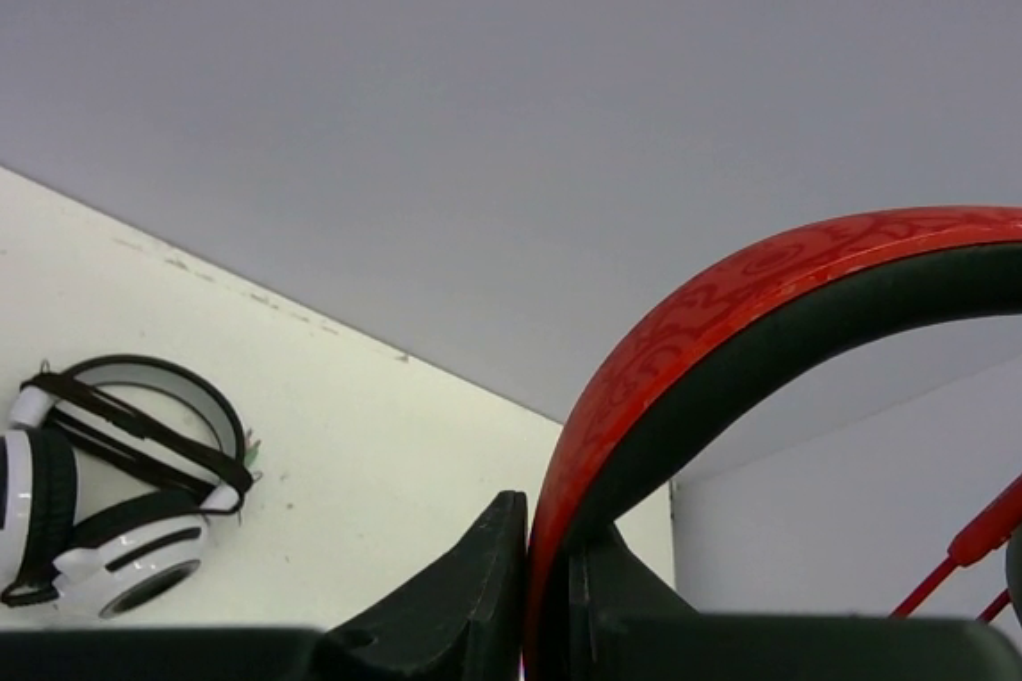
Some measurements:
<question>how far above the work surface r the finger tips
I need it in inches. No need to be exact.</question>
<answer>Roughly 19 inches</answer>
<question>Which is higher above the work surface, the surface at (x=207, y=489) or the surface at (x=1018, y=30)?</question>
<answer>The surface at (x=1018, y=30)</answer>
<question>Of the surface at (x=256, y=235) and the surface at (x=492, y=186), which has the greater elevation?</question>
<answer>The surface at (x=492, y=186)</answer>
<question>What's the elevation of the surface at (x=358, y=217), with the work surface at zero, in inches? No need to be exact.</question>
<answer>Roughly 6 inches</answer>
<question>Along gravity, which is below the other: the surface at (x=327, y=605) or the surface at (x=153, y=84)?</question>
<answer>The surface at (x=327, y=605)</answer>
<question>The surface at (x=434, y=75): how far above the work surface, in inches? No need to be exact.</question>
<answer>Roughly 12 inches</answer>
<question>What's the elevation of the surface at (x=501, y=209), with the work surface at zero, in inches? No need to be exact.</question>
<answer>Roughly 9 inches</answer>
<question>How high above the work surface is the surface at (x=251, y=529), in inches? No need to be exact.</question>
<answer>Roughly 0 inches</answer>
